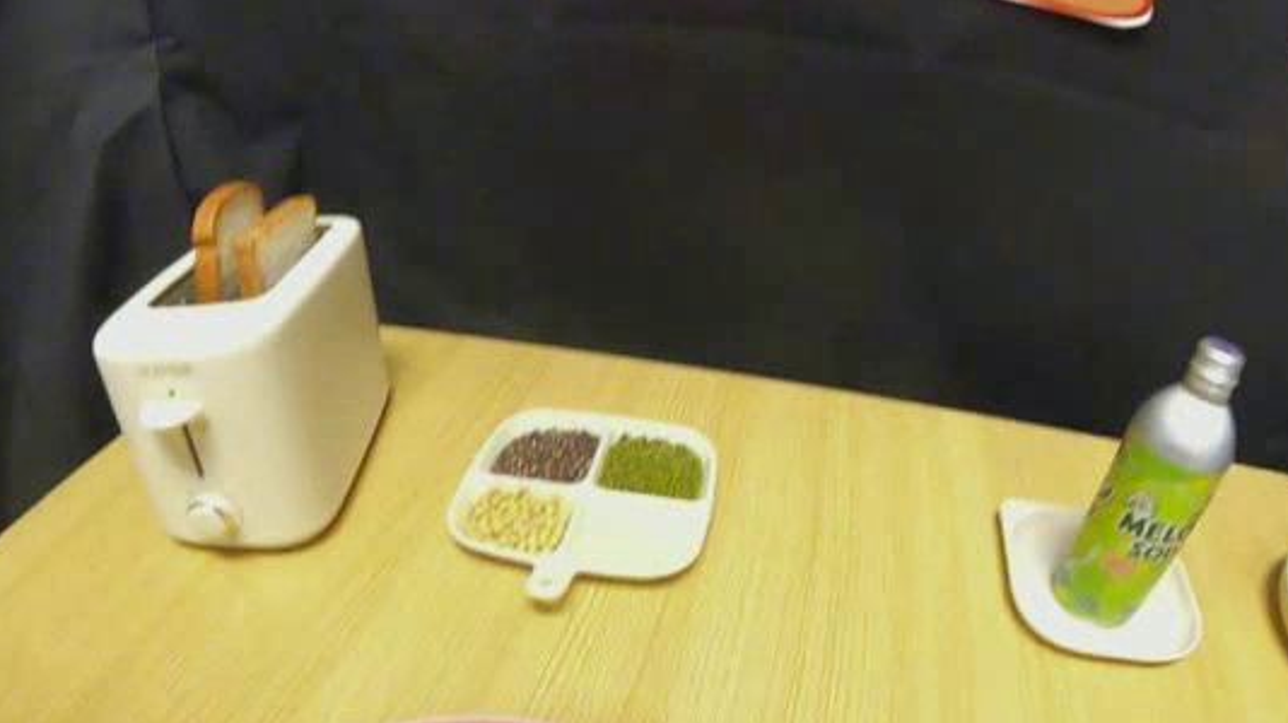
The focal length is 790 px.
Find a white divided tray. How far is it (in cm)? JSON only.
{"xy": [630, 541], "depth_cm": 46.5}
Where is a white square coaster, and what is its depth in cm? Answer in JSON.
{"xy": [1048, 557], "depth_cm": 45.4}
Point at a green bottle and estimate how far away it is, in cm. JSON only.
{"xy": [1149, 485], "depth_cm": 34.2}
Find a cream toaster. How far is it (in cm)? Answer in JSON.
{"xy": [247, 403], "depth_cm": 39.3}
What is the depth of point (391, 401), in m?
0.653
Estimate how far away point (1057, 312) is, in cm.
60.6
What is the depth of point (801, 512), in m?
0.515
